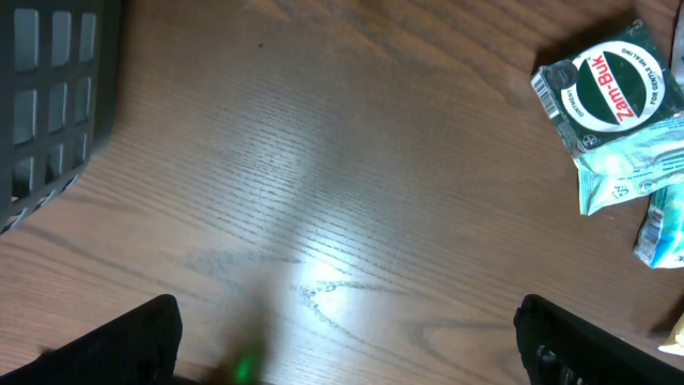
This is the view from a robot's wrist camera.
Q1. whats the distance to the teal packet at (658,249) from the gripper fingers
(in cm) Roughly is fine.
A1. I estimate 30 cm.

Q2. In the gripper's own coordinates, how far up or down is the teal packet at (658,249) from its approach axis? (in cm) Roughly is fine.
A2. Go 8 cm down.

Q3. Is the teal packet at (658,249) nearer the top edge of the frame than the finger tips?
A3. Yes.

